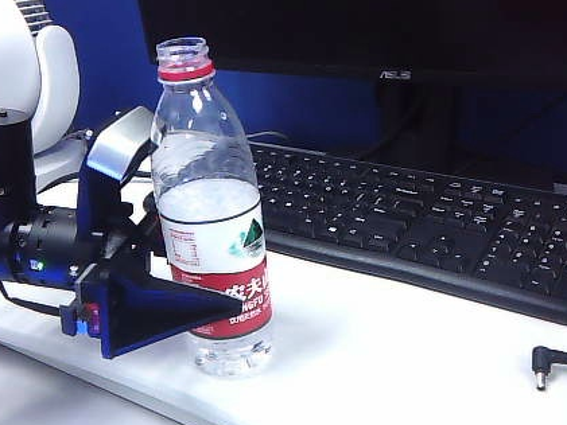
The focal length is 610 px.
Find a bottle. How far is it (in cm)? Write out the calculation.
Pixel: (202, 171)
Endpoints: (160, 216), (259, 197)
Size in the image = sqrt((259 - 160)^2 + (216 - 197)^2) = 101 px
Real size ≈ 6.0 cm
Depth = focal length * real size / size in the image = 610 * 6.0 / 101 = 36.2 cm
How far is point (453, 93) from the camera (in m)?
0.59
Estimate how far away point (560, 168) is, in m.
0.66
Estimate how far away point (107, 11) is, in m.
0.92
